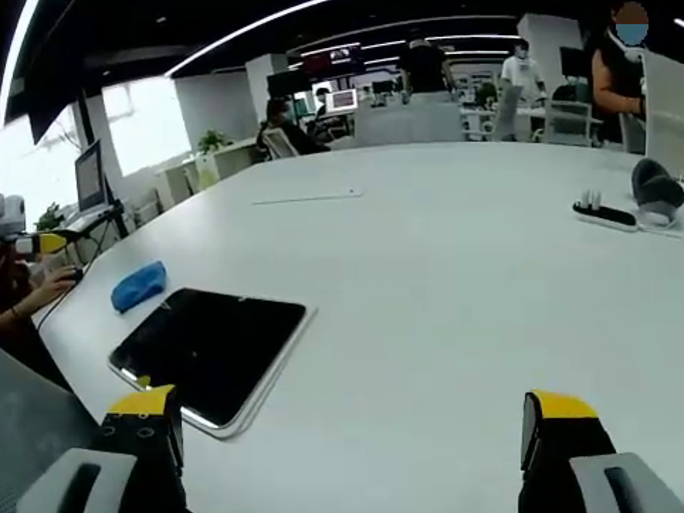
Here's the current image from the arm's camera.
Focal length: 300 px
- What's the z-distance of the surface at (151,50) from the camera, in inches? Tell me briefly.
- 110.6 in, roughly.
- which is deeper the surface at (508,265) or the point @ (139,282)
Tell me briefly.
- That would be the point @ (139,282).
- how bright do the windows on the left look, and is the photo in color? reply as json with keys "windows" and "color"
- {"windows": "very bright, washed out", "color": true}
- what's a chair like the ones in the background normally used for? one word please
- sitting
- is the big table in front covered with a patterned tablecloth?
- no, it's bare
